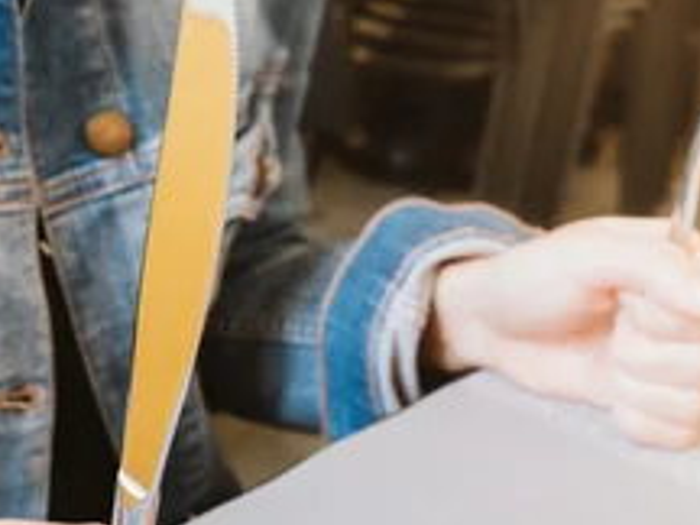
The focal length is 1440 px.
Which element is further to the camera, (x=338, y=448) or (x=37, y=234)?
(x=37, y=234)

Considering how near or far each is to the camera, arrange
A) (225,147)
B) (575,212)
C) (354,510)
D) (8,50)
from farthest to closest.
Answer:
(575,212) > (8,50) > (354,510) > (225,147)

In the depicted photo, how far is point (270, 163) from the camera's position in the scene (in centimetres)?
89

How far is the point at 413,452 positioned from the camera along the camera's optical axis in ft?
2.05

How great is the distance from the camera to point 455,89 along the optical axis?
2.63 m

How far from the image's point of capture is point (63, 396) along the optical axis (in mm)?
817

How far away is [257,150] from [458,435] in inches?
11.3

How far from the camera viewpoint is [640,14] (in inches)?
98.6

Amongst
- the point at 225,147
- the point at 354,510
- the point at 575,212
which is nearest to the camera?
the point at 225,147

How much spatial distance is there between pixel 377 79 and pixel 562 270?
6.57 feet

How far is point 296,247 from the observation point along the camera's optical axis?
91cm

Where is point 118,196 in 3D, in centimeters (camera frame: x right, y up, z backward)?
(-12, 3, -78)

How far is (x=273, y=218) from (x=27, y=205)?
24cm

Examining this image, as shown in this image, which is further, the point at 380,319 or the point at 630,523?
the point at 380,319

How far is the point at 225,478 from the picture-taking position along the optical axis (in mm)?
912

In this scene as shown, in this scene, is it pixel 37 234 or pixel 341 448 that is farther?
pixel 37 234

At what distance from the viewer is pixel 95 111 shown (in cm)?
76

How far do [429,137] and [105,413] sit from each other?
1.93 metres

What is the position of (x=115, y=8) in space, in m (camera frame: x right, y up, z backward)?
(-0.12, 0.13, -0.78)

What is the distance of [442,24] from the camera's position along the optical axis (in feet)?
7.73

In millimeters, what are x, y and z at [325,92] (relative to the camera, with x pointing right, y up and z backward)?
(-36, 246, -2143)

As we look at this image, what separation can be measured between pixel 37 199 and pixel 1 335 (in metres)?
0.08

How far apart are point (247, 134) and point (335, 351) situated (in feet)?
0.48
